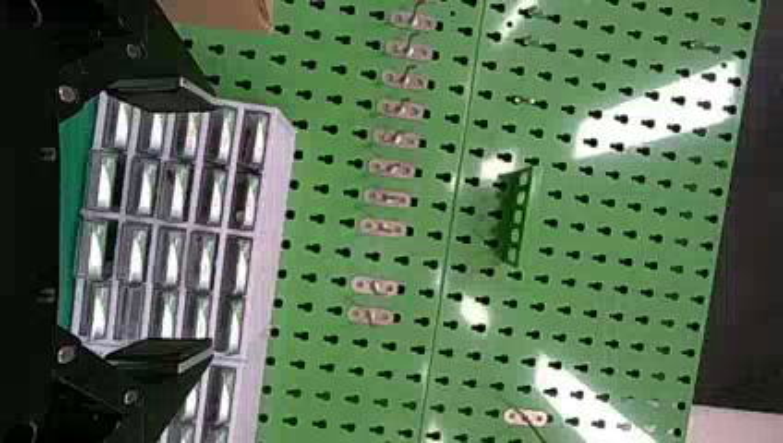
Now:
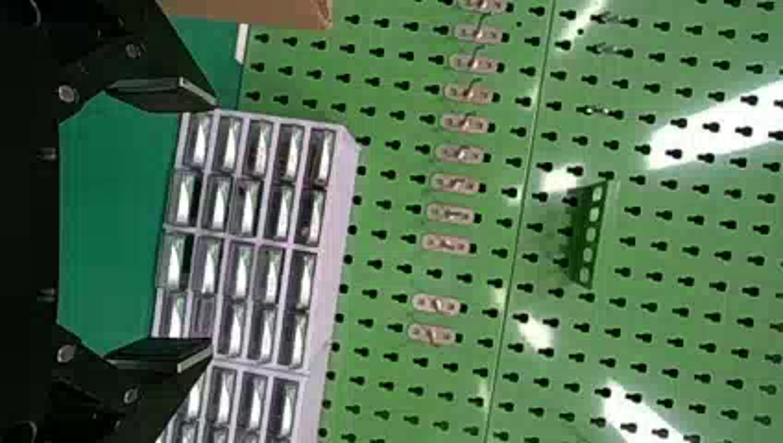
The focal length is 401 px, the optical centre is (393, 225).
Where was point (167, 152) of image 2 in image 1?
[83, 132]
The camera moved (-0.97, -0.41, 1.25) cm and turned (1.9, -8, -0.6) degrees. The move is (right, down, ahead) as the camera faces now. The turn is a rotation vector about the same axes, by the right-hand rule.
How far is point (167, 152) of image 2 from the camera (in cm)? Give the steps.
Match in image 1: (83, 132)
Lens distortion: small
Corrected for the turn = (83, 132) rotated by (-1.9, 8, 0.6) degrees = (167, 151)
Shift in y = 151 - 152 = -1 px, too small to triangulate
Depth by eye ≈ 54.7 cm
